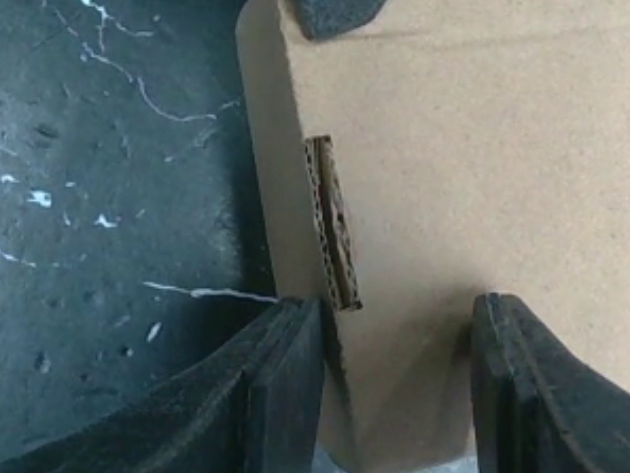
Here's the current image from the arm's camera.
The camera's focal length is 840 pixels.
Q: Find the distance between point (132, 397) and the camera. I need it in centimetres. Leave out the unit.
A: 18.6
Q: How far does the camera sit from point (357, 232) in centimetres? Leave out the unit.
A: 14.2
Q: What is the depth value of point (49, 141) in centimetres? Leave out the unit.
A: 18.3
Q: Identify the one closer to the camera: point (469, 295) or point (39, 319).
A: point (469, 295)
